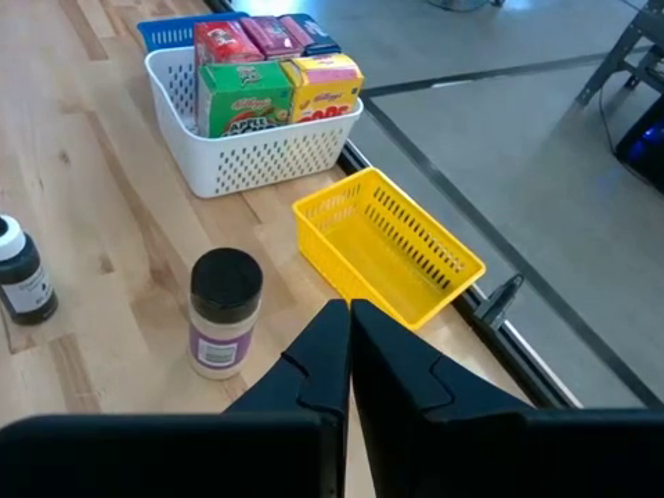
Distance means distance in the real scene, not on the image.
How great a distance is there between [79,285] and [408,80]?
7.601 feet

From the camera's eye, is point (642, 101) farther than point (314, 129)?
Yes

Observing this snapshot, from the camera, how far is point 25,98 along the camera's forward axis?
1.574ft

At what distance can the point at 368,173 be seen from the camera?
0.451m

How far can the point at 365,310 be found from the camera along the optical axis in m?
0.100

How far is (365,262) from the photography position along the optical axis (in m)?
0.451

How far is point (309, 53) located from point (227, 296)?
0.278 m

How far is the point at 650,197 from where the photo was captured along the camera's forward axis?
222.9 centimetres

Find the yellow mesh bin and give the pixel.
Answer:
(390, 248)

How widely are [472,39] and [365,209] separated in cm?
288.9

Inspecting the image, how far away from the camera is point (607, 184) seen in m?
2.209

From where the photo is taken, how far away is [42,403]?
0.305 meters

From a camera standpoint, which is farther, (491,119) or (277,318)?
(491,119)

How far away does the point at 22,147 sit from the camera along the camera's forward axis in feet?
1.440

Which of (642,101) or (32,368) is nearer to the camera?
(32,368)

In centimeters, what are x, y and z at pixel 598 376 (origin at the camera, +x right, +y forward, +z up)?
(86.4, 149.1, -41.5)

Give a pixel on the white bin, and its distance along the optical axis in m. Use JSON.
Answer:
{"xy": [244, 158], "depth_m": 0.422}

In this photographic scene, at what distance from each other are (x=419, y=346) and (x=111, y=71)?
59.4 centimetres

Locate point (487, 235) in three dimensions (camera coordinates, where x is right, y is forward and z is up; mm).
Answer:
(606, 1788, 52)
